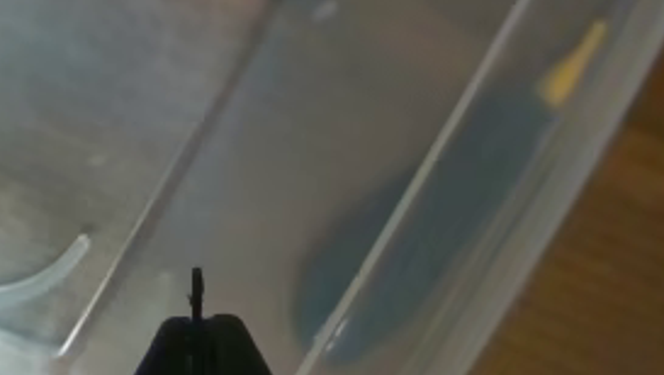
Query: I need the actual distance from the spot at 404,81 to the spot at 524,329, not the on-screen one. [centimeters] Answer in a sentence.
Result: The 3D distance between the spot at 404,81 and the spot at 524,329 comes to 7.4cm.
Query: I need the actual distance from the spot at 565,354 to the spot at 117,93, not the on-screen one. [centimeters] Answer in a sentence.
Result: The 3D distance between the spot at 565,354 and the spot at 117,93 comes to 13.5cm.
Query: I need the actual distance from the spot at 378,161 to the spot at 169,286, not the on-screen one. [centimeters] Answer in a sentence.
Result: The 3D distance between the spot at 378,161 and the spot at 169,286 comes to 5.8cm.
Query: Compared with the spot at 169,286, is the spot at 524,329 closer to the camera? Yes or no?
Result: No.
